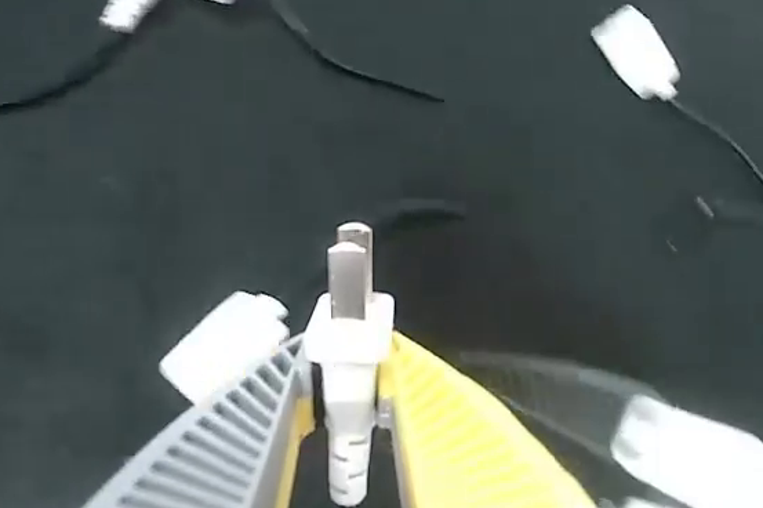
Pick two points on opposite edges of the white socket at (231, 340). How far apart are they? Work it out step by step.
Actual span ≈ 6.3 cm
Opposite edges: (176, 389), (278, 301)
Span in the image = sqrt((278 - 176)^2 + (389 - 301)^2) = 135 px
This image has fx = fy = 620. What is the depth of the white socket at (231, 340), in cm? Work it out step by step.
Depth = focal length * actual span / span in the image = 620 * 6.3 / 135 = 28.9 cm
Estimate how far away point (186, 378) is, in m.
0.285
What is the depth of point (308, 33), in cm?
37.1
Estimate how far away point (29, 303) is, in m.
0.279
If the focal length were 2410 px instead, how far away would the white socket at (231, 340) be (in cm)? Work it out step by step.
Depth = focal length * actual span / span in the image = 2410 * 6.3 / 135 = 112.5 cm
